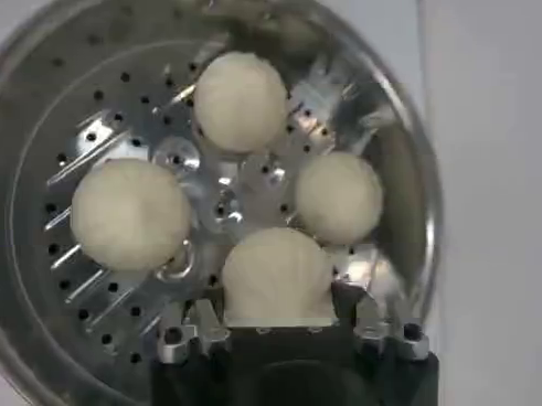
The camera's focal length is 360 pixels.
> point 99,277 vs point 465,359, which is further away
point 465,359
> What depth does the camera see point 194,278 at (inches)? Number only.
10.3
> Let me know the depth of point 365,84. I need it in inches. Number only.
10.9
> the depth at point 128,142 (inches)? Number only.
10.4
> What's the z-distance of point 128,57 from the camera (inches)? Number only.
10.8
> distance camera point 271,25
I need it in inches. Number only.
10.8
